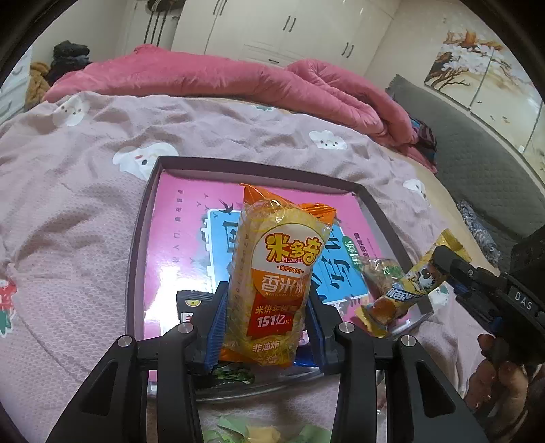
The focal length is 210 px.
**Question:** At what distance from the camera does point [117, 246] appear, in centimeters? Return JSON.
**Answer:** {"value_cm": 14.6}

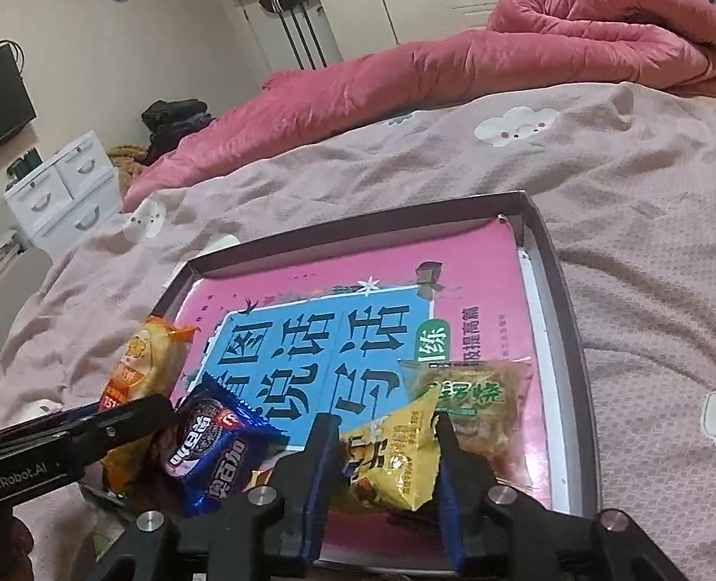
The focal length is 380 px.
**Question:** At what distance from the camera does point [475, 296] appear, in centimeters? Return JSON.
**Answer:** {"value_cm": 21.4}

